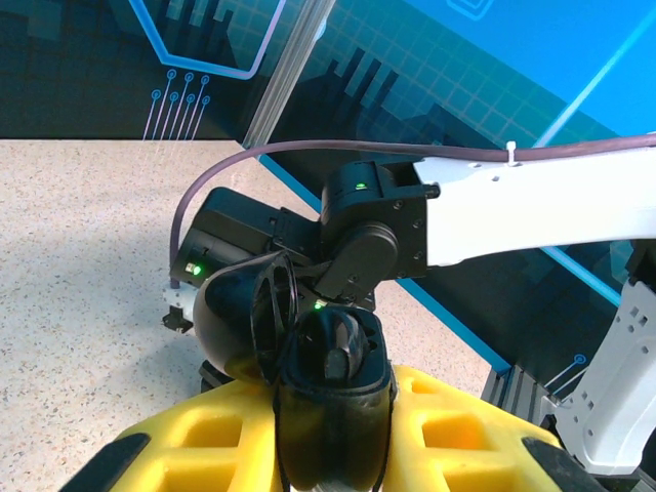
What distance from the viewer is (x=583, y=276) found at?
665 mm

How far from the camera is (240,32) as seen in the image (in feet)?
2.36

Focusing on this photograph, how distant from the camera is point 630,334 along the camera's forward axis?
0.32 meters

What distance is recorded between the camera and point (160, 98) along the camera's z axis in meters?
0.69

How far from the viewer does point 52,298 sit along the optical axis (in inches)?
15.45

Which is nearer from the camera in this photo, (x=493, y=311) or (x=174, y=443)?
(x=174, y=443)

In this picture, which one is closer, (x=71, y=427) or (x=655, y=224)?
(x=655, y=224)

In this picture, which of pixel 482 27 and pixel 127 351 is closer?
pixel 127 351

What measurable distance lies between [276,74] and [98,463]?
89.7cm

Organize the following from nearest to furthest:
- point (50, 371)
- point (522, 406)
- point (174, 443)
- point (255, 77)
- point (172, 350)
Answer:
point (174, 443) → point (50, 371) → point (172, 350) → point (522, 406) → point (255, 77)

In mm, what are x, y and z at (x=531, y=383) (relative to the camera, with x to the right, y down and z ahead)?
(374, 254, 727)

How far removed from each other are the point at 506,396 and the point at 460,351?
3.96 inches

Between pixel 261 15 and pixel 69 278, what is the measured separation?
1.885ft

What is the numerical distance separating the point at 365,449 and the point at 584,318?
753 millimetres

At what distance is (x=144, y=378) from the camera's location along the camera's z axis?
1.237 ft

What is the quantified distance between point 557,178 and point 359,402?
21.9 centimetres

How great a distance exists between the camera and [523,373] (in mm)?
738

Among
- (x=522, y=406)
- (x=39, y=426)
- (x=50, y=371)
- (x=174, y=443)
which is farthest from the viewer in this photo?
(x=522, y=406)

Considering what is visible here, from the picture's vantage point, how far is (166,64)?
0.65 meters

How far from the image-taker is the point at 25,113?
537 millimetres

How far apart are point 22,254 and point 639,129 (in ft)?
2.71

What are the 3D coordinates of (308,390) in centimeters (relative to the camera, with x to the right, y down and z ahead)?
(-0.3, 2.4, 6.5)

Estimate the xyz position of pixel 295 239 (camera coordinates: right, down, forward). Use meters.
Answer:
(-0.021, -0.004, 0.264)
